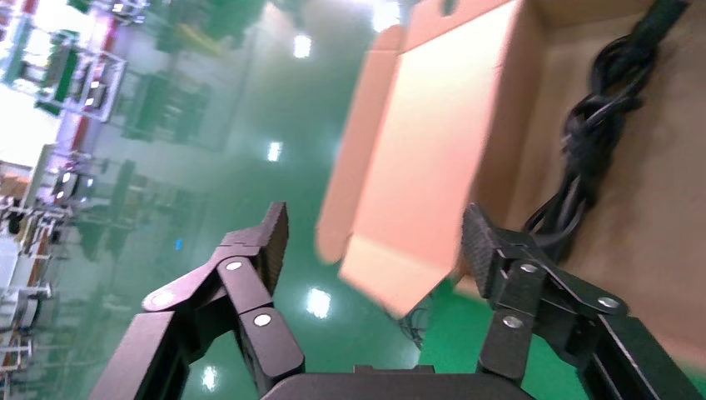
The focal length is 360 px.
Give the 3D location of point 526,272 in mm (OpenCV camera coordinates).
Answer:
(53, 21, 112)

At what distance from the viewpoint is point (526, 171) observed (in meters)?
0.311

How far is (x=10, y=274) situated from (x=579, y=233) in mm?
5337

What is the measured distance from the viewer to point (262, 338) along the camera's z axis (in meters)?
0.085

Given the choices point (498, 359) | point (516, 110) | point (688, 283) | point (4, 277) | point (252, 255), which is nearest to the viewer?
point (498, 359)

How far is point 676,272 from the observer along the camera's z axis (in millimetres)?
225

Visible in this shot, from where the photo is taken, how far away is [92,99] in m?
4.387

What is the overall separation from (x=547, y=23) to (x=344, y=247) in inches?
11.69

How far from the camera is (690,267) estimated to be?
0.729 ft

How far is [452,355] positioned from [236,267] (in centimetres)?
25.1

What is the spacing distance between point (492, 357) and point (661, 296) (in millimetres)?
221

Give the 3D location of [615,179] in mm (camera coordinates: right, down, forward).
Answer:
(189, -18, 260)

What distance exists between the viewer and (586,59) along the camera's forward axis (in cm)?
29.8

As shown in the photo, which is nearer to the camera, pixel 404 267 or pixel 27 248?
pixel 404 267

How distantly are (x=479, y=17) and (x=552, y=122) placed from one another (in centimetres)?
12.9

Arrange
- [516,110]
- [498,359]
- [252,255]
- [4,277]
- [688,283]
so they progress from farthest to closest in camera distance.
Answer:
[4,277]
[516,110]
[688,283]
[252,255]
[498,359]

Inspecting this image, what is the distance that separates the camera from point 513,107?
30.6 centimetres

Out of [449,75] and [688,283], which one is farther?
[449,75]

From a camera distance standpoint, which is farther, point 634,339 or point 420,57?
point 420,57

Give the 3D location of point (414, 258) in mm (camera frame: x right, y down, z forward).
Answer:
(52, 47, 314)

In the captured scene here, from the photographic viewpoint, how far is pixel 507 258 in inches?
4.74

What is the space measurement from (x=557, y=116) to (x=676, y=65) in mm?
79

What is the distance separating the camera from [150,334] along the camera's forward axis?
85 mm
